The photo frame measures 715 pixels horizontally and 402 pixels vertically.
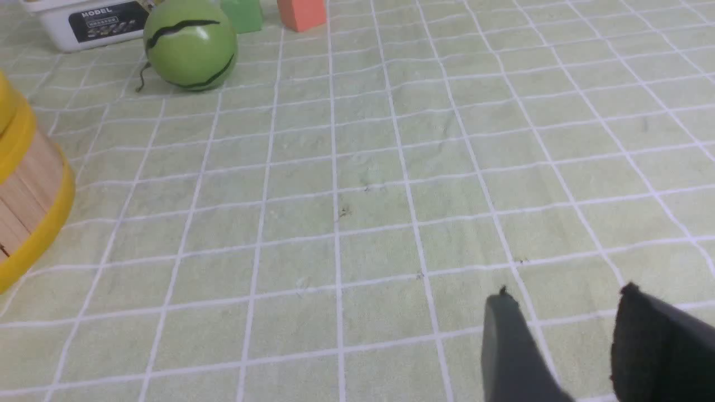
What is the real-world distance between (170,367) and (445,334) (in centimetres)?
13.6

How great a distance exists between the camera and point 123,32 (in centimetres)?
55.0

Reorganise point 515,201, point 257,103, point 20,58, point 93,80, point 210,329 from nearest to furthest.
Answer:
point 210,329 < point 515,201 < point 257,103 < point 93,80 < point 20,58

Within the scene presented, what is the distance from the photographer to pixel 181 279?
292mm

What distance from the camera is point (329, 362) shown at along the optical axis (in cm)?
24.2

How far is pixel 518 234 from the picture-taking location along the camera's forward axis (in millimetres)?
285

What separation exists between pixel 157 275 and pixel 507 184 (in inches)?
8.55

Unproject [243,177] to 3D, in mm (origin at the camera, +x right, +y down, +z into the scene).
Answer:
(-87, -23, 355)

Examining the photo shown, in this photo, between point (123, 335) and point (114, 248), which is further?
point (114, 248)

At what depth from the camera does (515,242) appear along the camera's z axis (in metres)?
0.281

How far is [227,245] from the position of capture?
30.7cm

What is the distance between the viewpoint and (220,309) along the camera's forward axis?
0.273 m

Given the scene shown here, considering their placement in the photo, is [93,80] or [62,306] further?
[93,80]

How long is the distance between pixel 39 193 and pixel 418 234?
0.240 m

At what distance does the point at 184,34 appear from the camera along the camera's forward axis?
404mm

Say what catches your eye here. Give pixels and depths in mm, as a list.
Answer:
- steamer basket (28, 183): 314 mm

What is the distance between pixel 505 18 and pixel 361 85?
0.544ft

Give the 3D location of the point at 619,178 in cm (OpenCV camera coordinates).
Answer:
(15.2, -1.9, 30.8)
